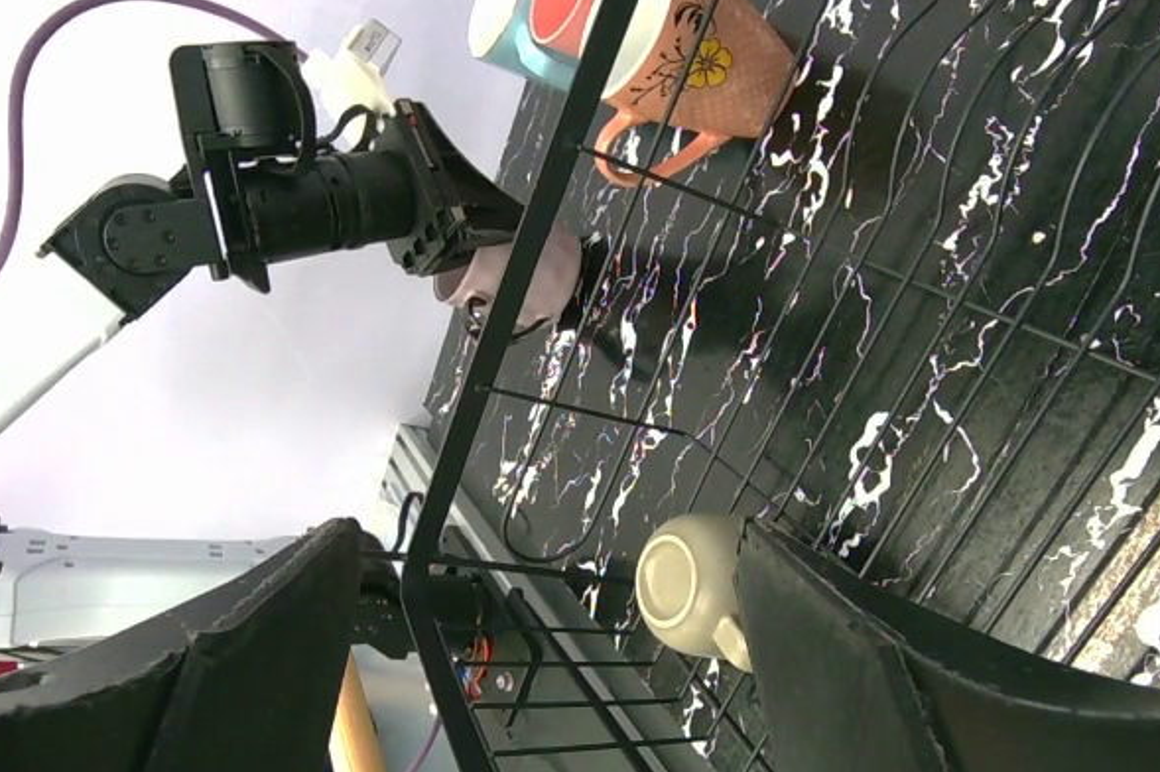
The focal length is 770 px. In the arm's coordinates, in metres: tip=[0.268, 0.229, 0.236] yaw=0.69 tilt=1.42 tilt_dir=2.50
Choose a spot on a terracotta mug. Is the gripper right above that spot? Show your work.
Terracotta mug: pixel (737, 71)
Going straight down, the gripper lands at: (1099, 627)
Error right in the picture: about -0.069 m
Error up in the picture: about 0.290 m
Picture right, in the arm's axes = (cos(yaw), sin(yaw)) = (cos(0.69), sin(0.69)) = (0.771, 0.637)
Picture up, in the arm's axes = (-sin(yaw), cos(yaw)) = (-0.637, 0.771)
Move = error right * picture right + error up * picture up = -0.069 * (0.771, 0.637) + 0.290 * (-0.637, 0.771) = (-0.238, 0.180) m
Target = tip + move = (0.268, 0.229) + (-0.238, 0.180) = (0.030, 0.409) m
Distance to move = sqrt((-0.238)^2 + 0.180^2) = 0.298 m
Lined up (within 0.02 m)? 0.298 >= 0.02, so no
